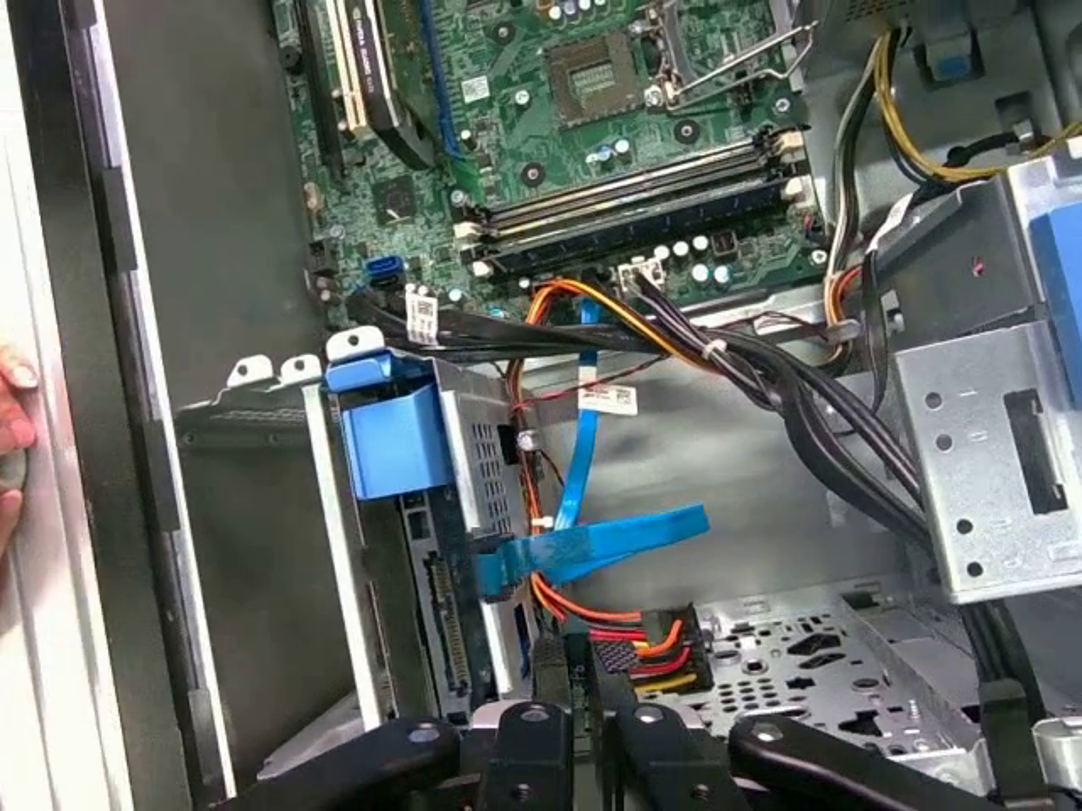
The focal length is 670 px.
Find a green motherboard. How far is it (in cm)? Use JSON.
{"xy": [538, 110], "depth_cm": 32.8}
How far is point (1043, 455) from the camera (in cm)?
15.2
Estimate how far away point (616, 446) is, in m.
0.34
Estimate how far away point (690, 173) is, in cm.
30.6
